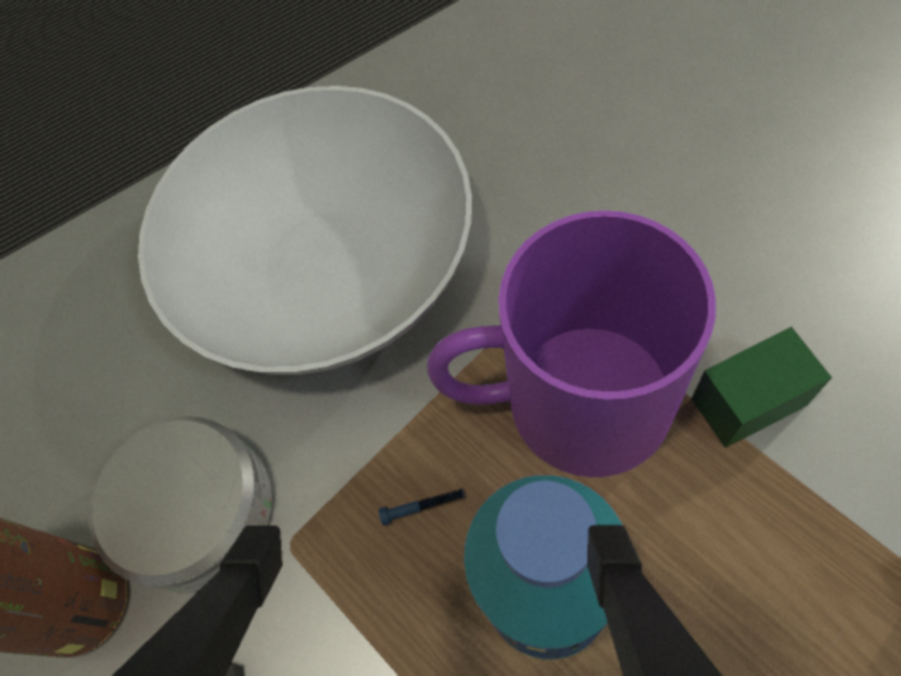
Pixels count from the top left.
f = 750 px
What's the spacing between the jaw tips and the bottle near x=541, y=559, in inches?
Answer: 2.4in
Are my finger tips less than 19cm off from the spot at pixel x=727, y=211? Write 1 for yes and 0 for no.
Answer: 0
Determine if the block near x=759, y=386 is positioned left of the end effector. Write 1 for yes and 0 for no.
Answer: 0
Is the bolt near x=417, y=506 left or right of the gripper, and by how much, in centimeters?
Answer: left 1.9cm
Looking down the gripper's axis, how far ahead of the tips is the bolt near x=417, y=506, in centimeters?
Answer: 19.6cm
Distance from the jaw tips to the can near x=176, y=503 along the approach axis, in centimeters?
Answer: 18.1cm
